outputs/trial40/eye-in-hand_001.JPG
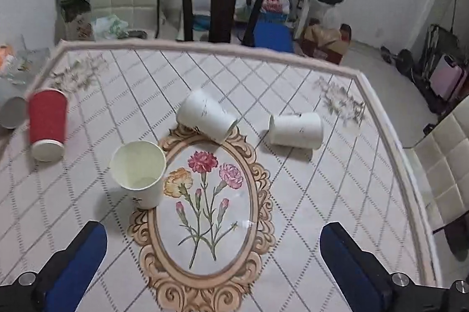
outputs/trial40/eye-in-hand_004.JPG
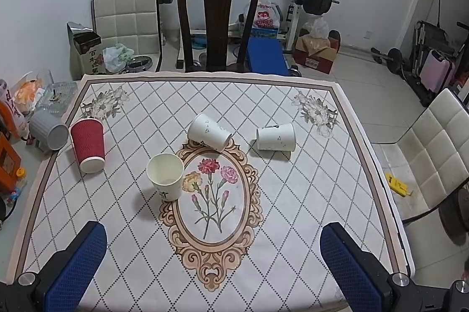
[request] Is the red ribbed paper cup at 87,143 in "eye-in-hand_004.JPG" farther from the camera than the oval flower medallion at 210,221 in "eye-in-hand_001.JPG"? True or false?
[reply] True
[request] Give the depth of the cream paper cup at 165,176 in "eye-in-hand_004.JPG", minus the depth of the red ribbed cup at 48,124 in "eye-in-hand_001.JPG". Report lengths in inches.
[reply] 4.7 inches
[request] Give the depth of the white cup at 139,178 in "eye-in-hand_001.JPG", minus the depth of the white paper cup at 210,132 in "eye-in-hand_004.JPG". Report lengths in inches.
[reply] -10.2 inches
